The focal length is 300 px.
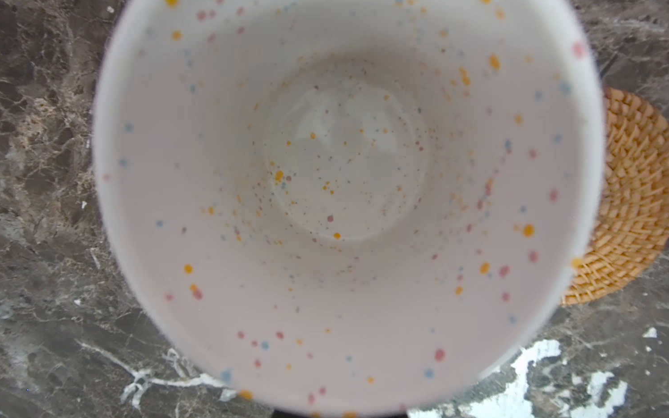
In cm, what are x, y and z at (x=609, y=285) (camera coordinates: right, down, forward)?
(14.8, 3.8, 16.1)

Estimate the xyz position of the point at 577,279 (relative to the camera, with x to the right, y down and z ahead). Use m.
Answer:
(0.131, 0.035, 0.161)

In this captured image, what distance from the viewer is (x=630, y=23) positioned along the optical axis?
138 millimetres

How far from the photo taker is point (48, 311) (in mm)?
198

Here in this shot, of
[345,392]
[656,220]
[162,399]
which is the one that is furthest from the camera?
[162,399]

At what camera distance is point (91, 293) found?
0.192 m

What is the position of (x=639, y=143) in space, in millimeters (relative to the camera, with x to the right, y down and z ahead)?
(149, -30, 144)

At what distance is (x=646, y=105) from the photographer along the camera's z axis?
141mm

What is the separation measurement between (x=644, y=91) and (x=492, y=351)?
0.551 feet

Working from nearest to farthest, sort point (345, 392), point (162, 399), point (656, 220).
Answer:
1. point (345, 392)
2. point (656, 220)
3. point (162, 399)

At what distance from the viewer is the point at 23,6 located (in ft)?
0.519

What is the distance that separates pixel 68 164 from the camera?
0.175 meters

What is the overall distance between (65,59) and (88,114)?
29 mm

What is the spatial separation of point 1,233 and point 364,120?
23.2 cm

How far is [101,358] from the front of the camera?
0.663 ft

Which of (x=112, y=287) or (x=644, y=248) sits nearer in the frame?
(x=644, y=248)

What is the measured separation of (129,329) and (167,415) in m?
0.063

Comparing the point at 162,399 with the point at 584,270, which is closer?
the point at 584,270

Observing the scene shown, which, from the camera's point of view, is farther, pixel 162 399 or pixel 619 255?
pixel 162 399

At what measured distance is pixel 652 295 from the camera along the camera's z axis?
0.540 ft

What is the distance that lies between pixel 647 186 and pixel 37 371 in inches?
15.04

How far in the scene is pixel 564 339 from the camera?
0.174 metres

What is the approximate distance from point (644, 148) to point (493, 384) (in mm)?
144
